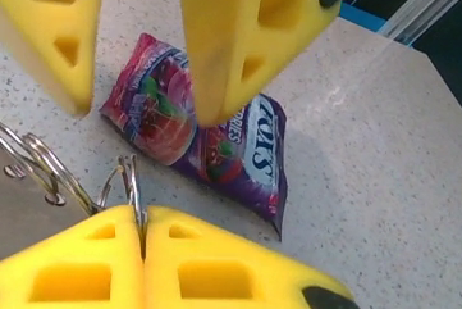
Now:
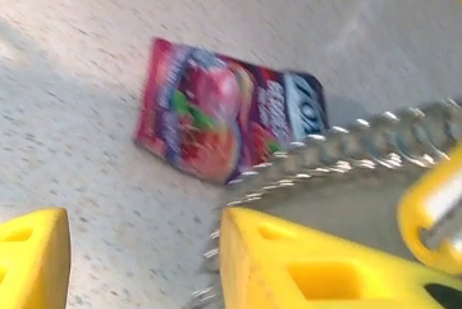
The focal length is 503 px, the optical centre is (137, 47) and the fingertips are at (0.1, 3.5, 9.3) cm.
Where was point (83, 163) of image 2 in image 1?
[50, 117]
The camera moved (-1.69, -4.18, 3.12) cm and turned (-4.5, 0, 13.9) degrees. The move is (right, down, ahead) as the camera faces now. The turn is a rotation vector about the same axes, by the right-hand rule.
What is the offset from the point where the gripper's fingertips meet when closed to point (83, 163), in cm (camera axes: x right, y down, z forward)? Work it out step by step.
In image 1: (50, 117)
Lens distortion: small
With the camera's turn undone = (50, 117) rotated by (4.5, 0, -13.9) degrees = (65, 96)
Parallax in y = 96 − 163 = -67 px
Pixels from centre = 96 − 47 = 49 px
Depth = (focal length × move down − pixels from centre × move ahead) / parallax = (503 × (-4.18) − 49 × 3.12) / (-67) = (-2102.54 − 152.88) / (-67) = -2255.42 / (-67) = 33.7 cm
Right of the camera = (x − centre x) × depth / focal length = (83 − 137) × 33.7 / 503 = -3.6 cm
Down from the camera = (y − centre y) × depth / focal length = (163 − 47) × 33.7 / 503 = 7.8 cm
Offset = (right, down, depth) − fingertips = (-3.6, 7.8, 33.7) − (0.1, 3.5, 9.3) = (-3.7, 4.3, 24.4) cm
Would closing now pinch that exact spot? no
